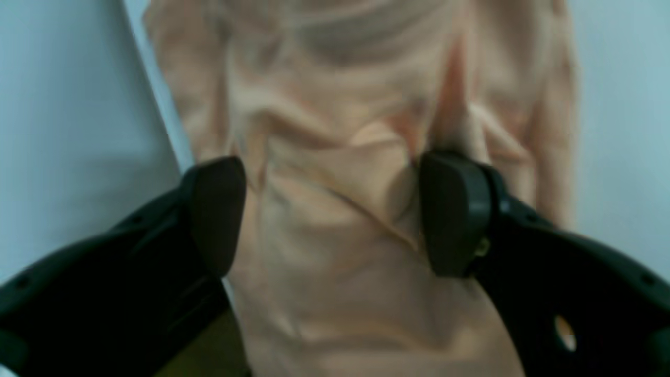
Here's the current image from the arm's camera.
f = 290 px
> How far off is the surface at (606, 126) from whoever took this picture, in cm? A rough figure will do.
Somewhere near 10 cm.
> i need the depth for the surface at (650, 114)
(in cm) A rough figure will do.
It's about 9 cm away.
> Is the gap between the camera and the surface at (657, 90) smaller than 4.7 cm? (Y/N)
N.
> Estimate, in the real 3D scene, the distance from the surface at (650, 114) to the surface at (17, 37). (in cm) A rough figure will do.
Straight line: 43 cm.
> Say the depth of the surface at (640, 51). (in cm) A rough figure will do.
It's 9 cm away.
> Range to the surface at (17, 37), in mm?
I'd say 243 mm.
